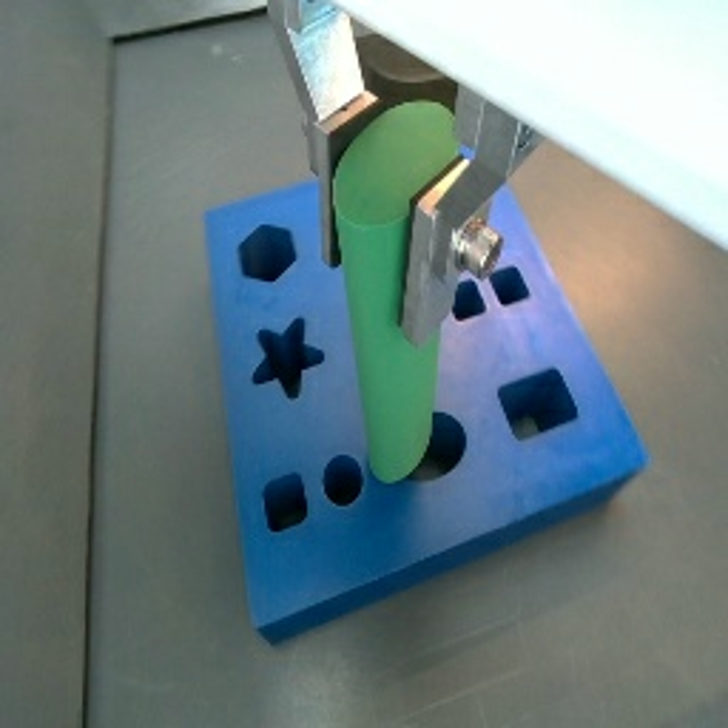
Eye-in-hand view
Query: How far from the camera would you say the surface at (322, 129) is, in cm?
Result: Around 13.0 centimeters.
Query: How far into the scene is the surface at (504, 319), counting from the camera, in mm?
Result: Around 296 millimeters.
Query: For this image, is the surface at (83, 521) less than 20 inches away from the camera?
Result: Yes.
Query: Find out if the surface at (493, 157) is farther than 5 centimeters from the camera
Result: Yes.
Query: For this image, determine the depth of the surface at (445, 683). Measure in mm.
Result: Around 256 millimeters.
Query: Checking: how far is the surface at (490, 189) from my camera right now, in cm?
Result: Around 10.6 centimeters.
